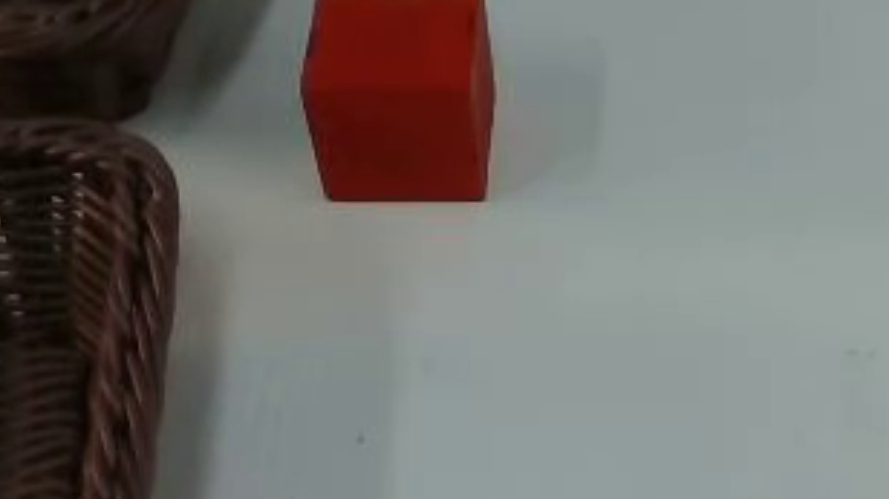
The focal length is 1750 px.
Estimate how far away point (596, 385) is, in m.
0.483
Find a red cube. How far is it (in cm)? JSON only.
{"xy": [399, 53], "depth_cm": 50.2}
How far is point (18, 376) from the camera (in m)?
0.481
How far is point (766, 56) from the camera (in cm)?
56.3
